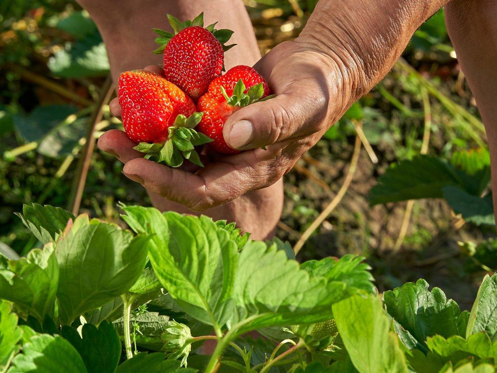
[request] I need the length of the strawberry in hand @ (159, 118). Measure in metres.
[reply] 0.067 m.
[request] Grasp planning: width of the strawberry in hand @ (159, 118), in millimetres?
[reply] 40 mm.
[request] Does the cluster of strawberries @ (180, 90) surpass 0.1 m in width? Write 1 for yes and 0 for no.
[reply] 0
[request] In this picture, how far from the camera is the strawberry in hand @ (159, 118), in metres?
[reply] 0.645 m.
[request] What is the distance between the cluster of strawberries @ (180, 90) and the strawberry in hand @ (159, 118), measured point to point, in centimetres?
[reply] 3.8 cm.
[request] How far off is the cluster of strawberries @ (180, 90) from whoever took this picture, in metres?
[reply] 0.678 m.
